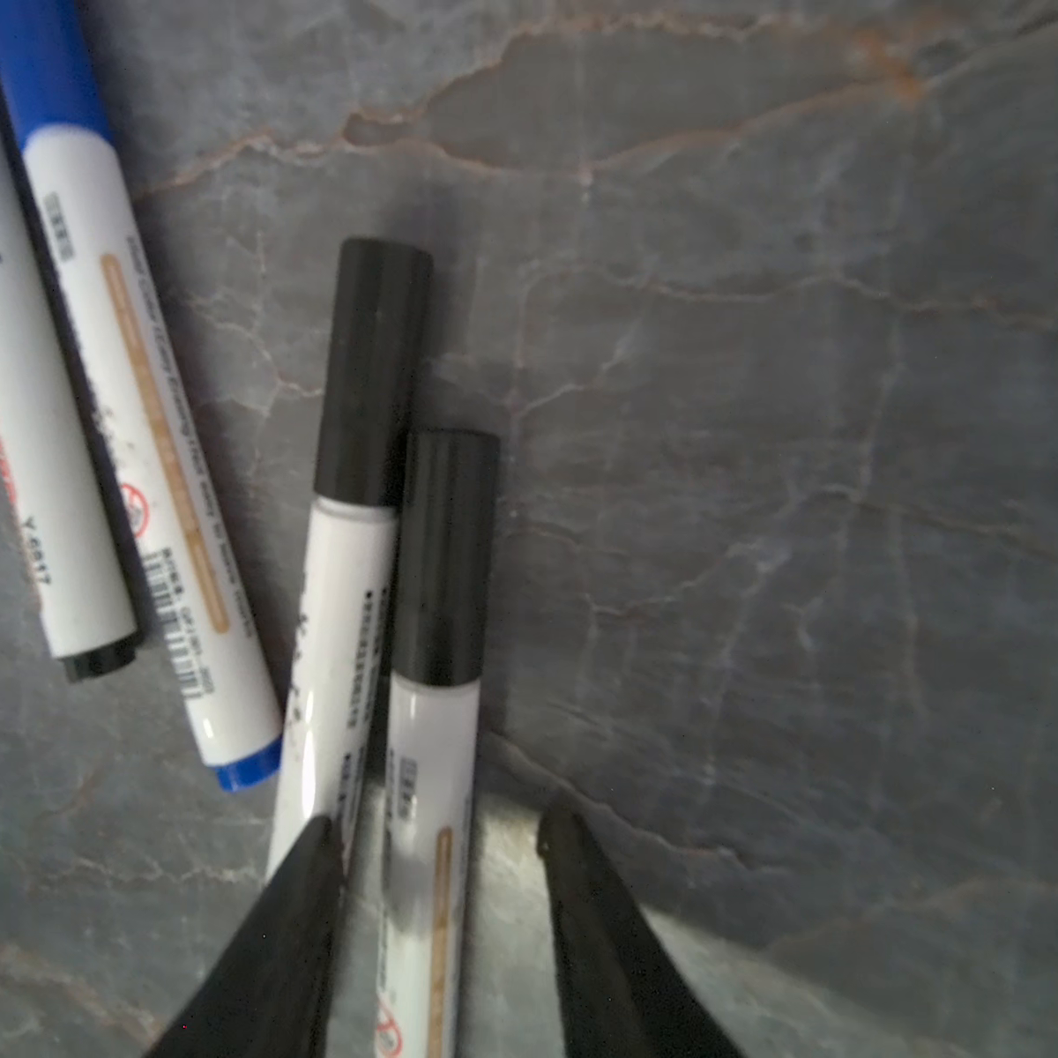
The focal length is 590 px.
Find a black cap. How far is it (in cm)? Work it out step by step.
Position in the image: (443, 523)
Edges: (433, 685), (455, 430)
Apparent size = √((455 − 433)² + (685 − 430)²) = 256 px
Actual size ≈ 3.5 cm
Depth = focal length × actual size / apparent size = 590 × 3.5 / 256 = 8.1 cm
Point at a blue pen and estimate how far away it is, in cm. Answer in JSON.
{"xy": [72, 163], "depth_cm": 9.2}
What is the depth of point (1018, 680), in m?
0.074
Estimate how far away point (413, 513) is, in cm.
8.6
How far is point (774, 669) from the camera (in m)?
0.083
